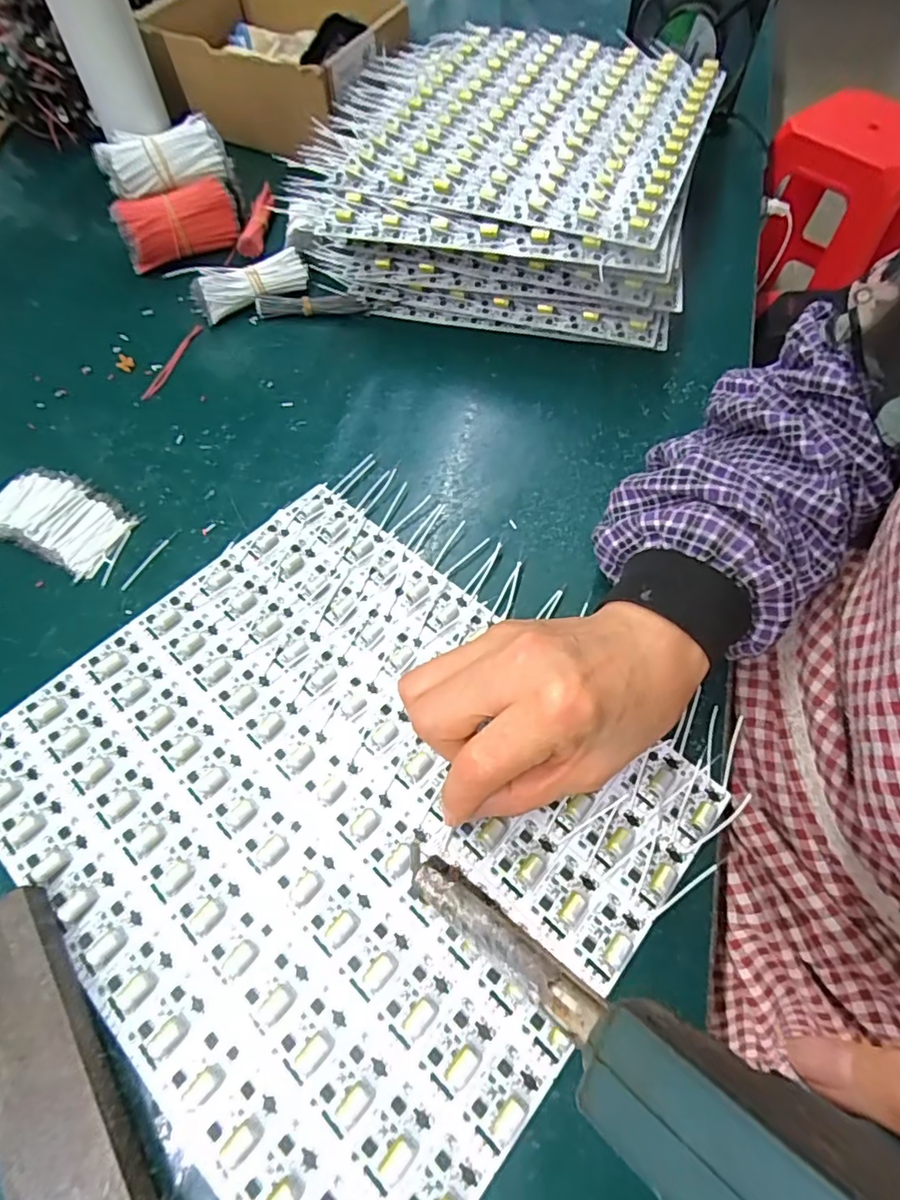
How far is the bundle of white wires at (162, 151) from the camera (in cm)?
46.5
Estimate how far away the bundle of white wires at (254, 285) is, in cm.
46.0
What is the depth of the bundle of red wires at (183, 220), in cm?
47.9
